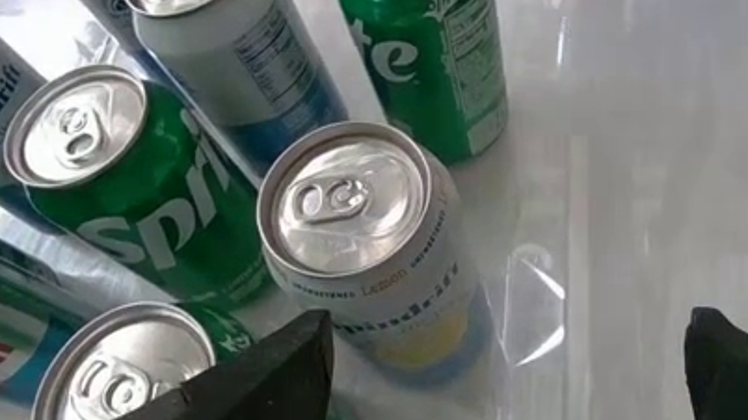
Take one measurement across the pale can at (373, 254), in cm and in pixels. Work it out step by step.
Actual size ~ 5.9 cm
Edge pixels: (276, 279), (461, 232)
Apparent size = sqrt((461 - 276)**2 + (279 - 232)**2) = 191 px
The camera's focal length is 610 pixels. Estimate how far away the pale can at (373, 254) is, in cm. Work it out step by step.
Distance from the camera = focal length * actual size / apparent size = 610 * 5.9 / 191 = 18.8 cm
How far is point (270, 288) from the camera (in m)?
0.313
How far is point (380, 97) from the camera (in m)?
0.286
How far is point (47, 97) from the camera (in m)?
0.225
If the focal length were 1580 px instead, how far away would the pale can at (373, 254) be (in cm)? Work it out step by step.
Distance from the camera = focal length * actual size / apparent size = 1580 * 5.9 / 191 = 48.8 cm
